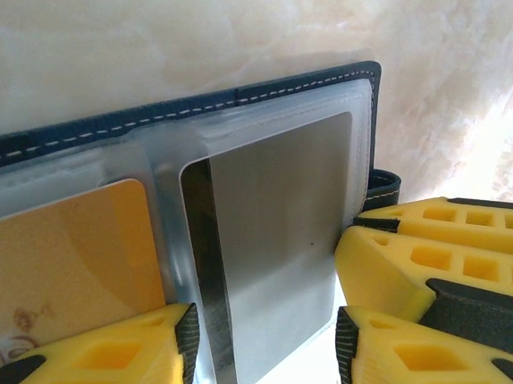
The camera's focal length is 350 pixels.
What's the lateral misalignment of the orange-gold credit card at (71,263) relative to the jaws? It comes to 0.038 m left.
